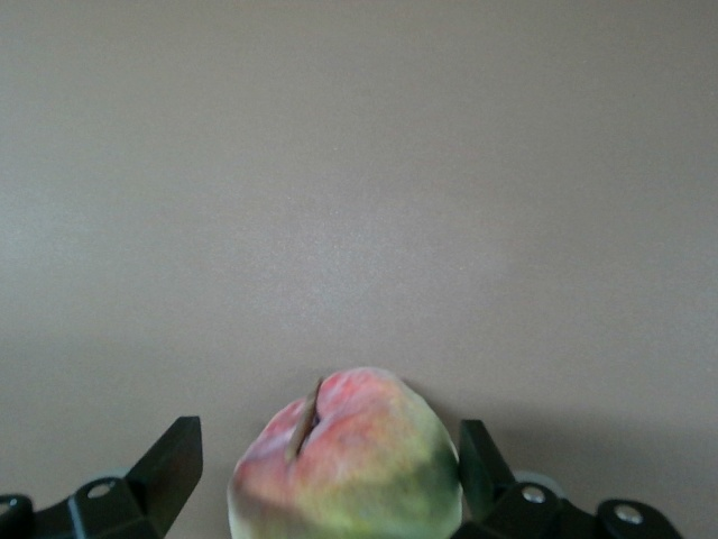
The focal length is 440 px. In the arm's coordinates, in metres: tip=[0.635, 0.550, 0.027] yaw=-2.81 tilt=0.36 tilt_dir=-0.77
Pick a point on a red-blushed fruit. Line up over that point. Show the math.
Red-blushed fruit: pixel (373, 474)
Where the gripper would land: (333, 429)
Gap right in the picture ≈ 0.020 m
Gap up in the picture ≈ -0.006 m
Picture right, in the arm's axes = (cos(yaw), sin(yaw)) = (cos(-2.81), sin(-2.81)) = (-0.946, -0.326)
Picture up, in the arm's axes = (-sin(yaw), cos(yaw)) = (0.326, -0.946)
Move = gap right · picture right + gap up · picture up = 0.020 · (-0.946, -0.326) + (-0.006) · (0.326, -0.946) = (-0.021, -0.001) m
Target = tip + move = (0.635, 0.550) + (-0.021, -0.001) = (0.614, 0.549) m
Length of the move = √((-0.021)² + (-0.001)²) = 0.021 m
Lined up to begin with (within 0.02 m)? 0.021 ≥ 0.02, so no
